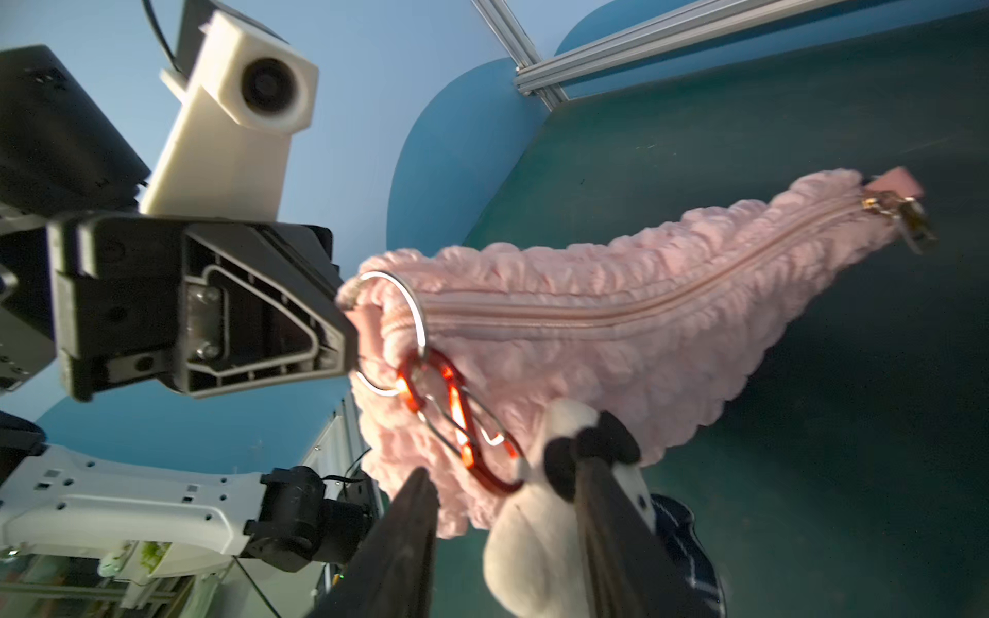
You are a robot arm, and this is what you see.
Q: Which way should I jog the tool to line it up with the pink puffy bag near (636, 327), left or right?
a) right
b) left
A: a
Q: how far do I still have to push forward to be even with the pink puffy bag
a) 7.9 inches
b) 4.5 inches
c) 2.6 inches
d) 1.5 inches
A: c
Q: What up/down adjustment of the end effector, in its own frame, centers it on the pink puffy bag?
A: 0.4 inches up
